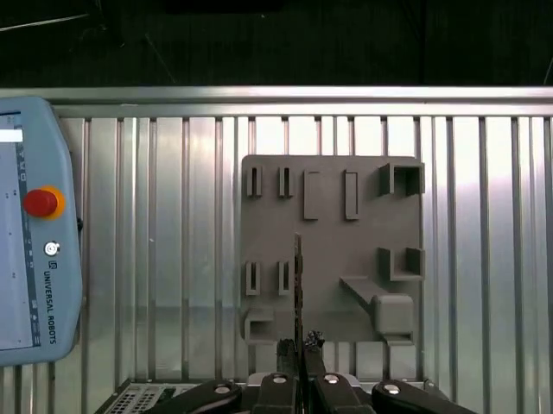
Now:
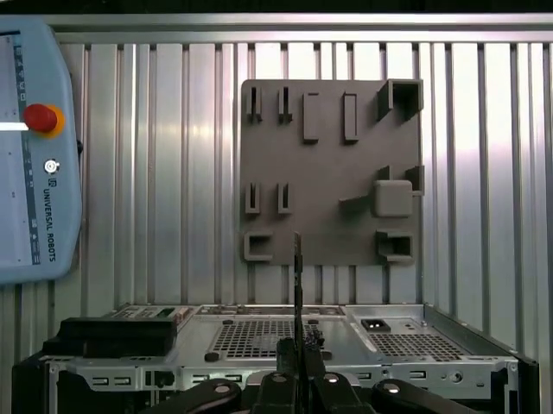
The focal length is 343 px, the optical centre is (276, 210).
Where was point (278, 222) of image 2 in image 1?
[279, 300]
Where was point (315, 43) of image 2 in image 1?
[316, 116]
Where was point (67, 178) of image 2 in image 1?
[68, 261]
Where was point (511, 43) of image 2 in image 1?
[512, 116]
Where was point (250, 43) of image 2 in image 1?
[250, 116]
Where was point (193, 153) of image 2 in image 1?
[193, 227]
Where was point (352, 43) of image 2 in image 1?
[352, 116]
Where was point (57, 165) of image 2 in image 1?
[57, 246]
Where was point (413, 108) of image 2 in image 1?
[414, 185]
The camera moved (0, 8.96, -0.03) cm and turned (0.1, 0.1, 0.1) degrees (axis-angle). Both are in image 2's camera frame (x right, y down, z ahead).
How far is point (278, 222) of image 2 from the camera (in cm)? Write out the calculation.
Same point in image 1: (279, 300)
Lens distortion: small
Without the rotation = (279, 300) rotated by (-0.1, -0.1, -0.1) degrees = (279, 301)
Parallax in y = 301 - 222 = 79 px
Pixels from centre = 301 - 210 = 91 px
Depth = (focal length * move down - pixels from centre * move ahead) / parallax = (343 * 8.96 - 91 * (-0.03)) / 79 = (3073.28 - (-2.73)) / 79 = 3076.01 / 79 = 38.9 cm
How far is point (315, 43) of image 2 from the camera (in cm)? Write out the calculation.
Same point in image 1: (316, 116)
Lens distortion: small
Without the rotation = (316, 116) rotated by (-0.1, -0.1, -0.1) degrees = (315, 117)
Parallax in y = 117 - 43 = 74 px
Pixels from centre = 117 - 210 = -93 px
Depth = (focal length * move down - pixels from centre * move ahead) / parallax = (343 * 8.96 - (-93) * (-0.03)) / 74 = (3073.28 - 2.79) / 74 = 3070.49 / 74 = 41.5 cm
